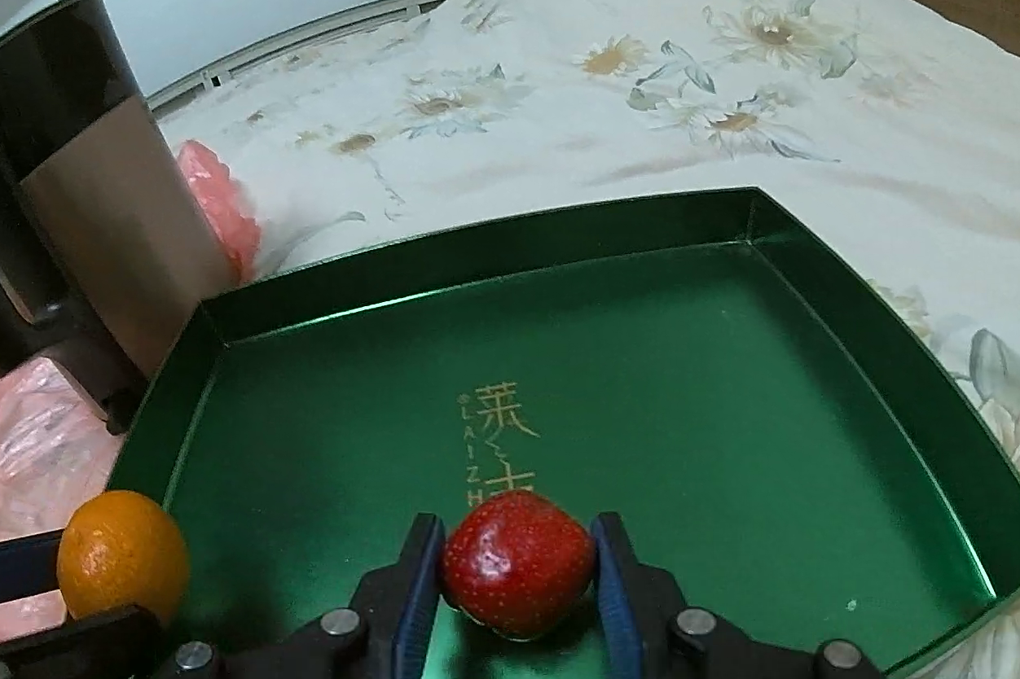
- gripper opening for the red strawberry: 3 cm
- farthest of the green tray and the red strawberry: the green tray
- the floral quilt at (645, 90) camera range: 39 cm
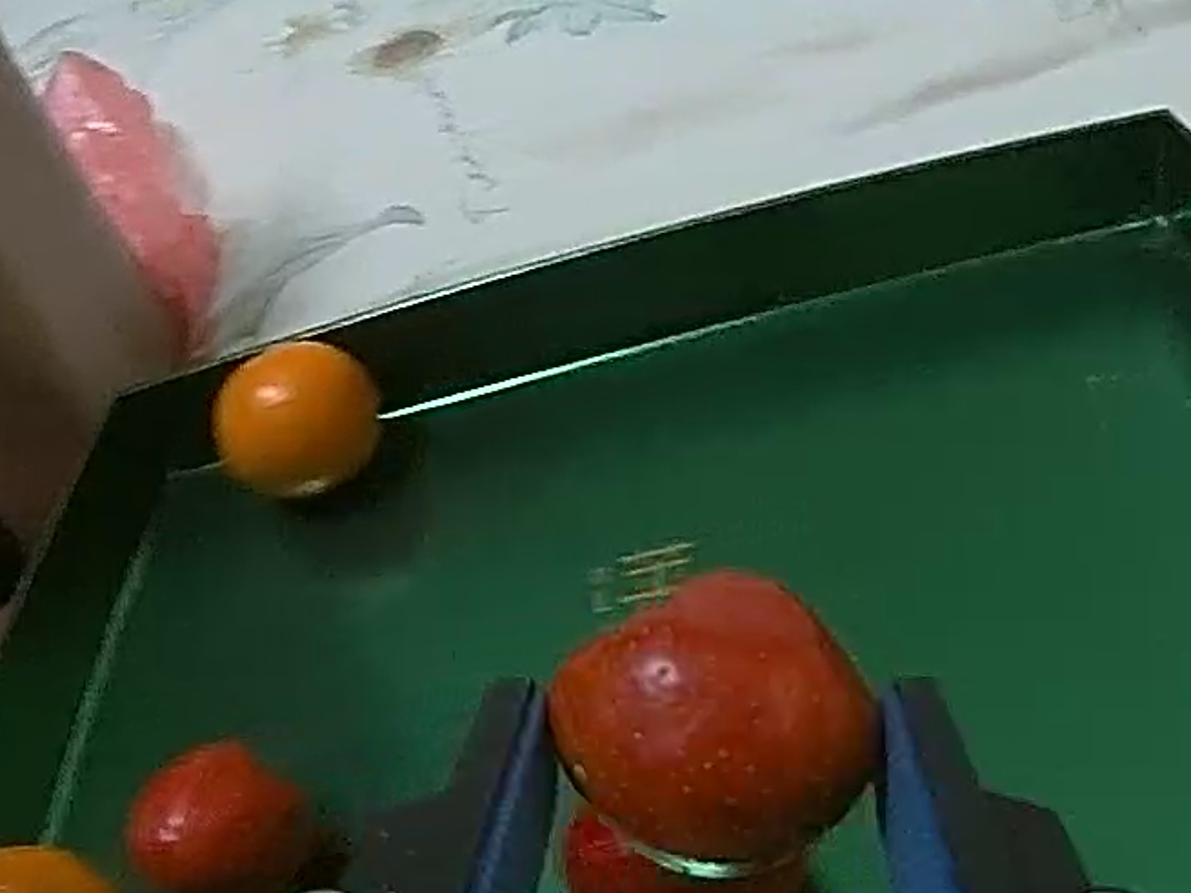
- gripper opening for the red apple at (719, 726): 3 cm
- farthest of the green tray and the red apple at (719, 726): the green tray
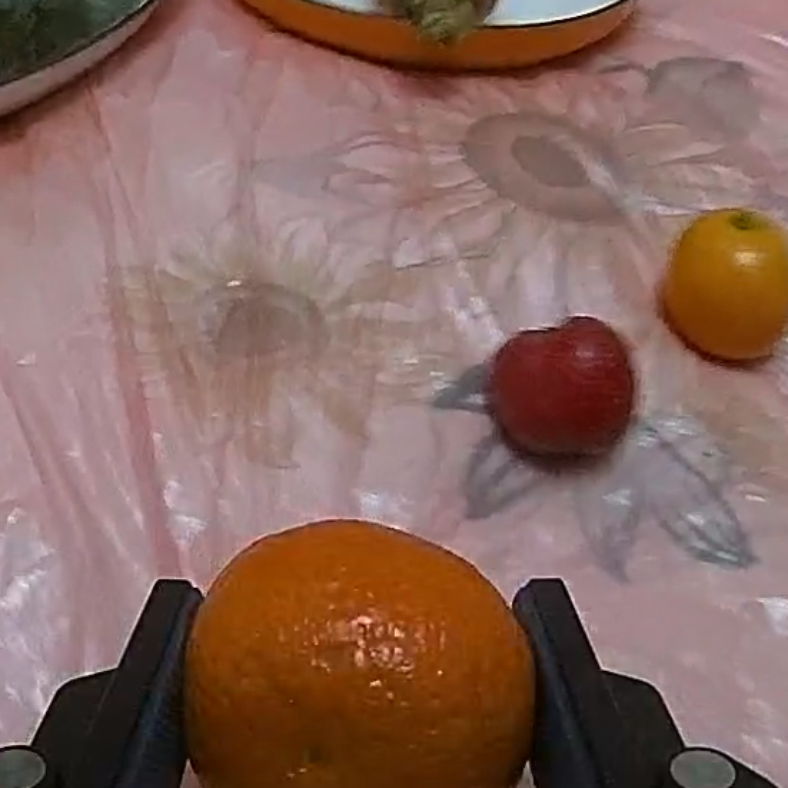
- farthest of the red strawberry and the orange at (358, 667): the red strawberry
